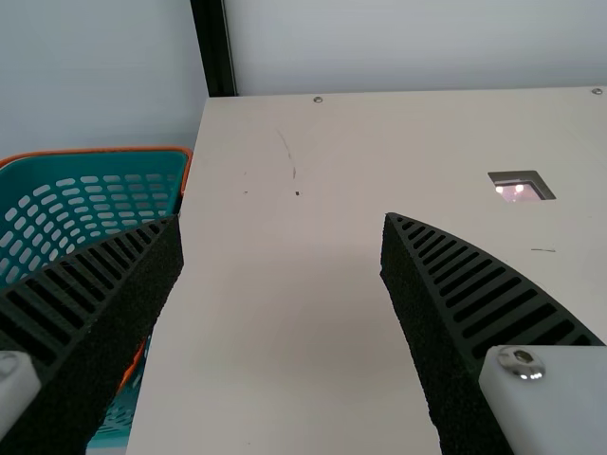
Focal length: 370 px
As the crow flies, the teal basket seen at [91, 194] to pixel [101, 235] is 8 centimeters.
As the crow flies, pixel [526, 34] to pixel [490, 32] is 6 centimeters.
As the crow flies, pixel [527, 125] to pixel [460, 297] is 52 centimeters.
